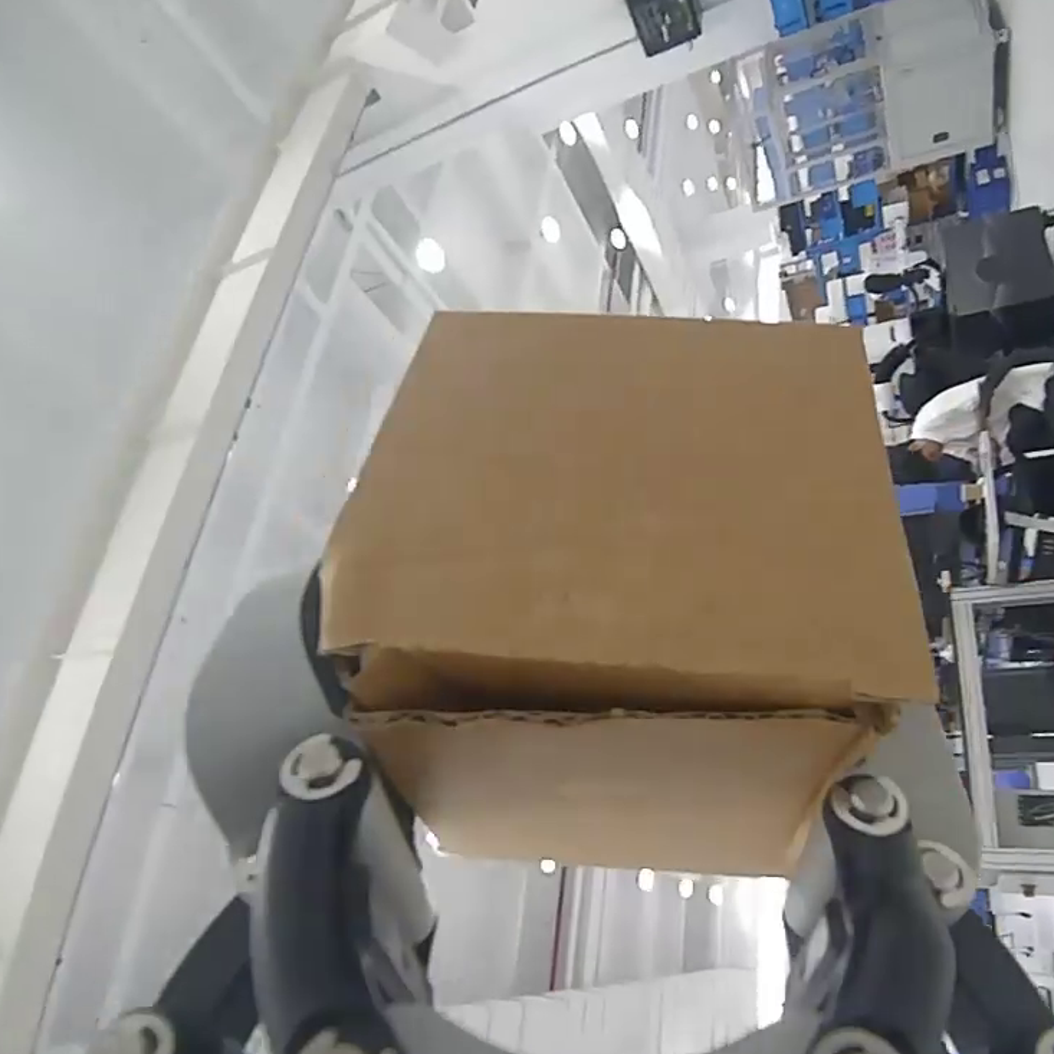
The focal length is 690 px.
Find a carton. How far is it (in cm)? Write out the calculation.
Location: (624, 577)
Endpoints: (320, 584), (918, 604)
Size in pixels = √((918 − 320)² + (604 − 584)²) = 598 px
Actual size ≈ 7.8 cm
Depth = focal length × actual size ÷ size in pixels = 690 × 7.8 ÷ 598 = 9.0 cm
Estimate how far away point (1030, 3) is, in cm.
373.9
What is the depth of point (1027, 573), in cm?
311.9
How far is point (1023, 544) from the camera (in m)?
3.06
